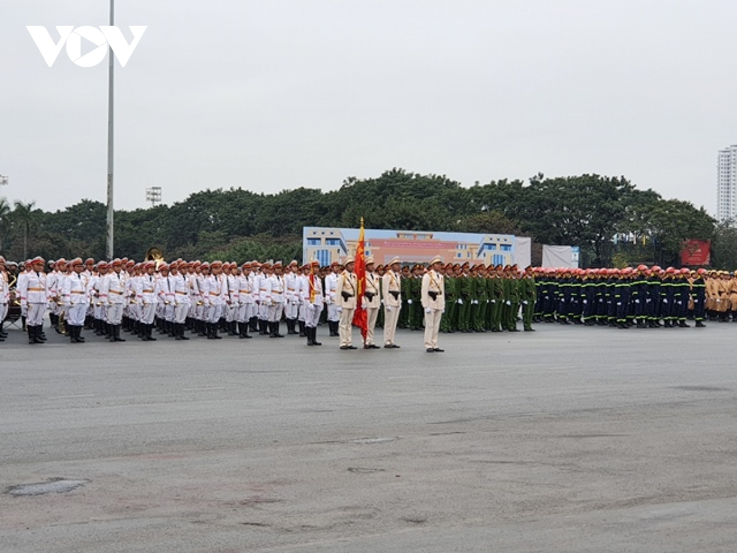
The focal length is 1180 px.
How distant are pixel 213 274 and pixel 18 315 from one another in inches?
214

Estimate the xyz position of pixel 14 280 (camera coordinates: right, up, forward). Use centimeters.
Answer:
(-944, -11, 3150)

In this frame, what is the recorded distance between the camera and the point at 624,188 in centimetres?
7825

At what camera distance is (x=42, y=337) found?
87.7 feet

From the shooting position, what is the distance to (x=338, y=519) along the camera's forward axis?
7.47 m

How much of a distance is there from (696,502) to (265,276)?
74.6ft

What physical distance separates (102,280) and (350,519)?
21307 millimetres

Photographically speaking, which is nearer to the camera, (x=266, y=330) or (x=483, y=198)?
(x=266, y=330)

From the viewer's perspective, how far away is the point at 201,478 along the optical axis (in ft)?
28.8

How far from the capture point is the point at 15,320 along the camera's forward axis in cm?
3106

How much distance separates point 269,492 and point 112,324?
774 inches

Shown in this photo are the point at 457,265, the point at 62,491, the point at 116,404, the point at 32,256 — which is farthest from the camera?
the point at 32,256

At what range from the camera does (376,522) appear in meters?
7.40

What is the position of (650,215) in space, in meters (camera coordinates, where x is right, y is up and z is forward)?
(16.96, 3.64, 71.12)

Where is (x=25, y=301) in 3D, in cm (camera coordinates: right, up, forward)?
(-760, -55, 2619)

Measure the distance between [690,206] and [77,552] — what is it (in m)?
69.8

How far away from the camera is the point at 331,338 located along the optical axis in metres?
29.4

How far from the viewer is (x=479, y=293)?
34.1 metres

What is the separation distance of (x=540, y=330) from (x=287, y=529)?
28402 millimetres

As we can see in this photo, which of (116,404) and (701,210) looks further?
(701,210)

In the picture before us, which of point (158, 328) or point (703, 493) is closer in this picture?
point (703, 493)

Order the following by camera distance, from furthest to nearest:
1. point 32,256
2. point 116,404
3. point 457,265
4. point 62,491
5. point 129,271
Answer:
point 32,256 > point 457,265 > point 129,271 > point 116,404 > point 62,491

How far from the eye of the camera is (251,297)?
29.9 meters
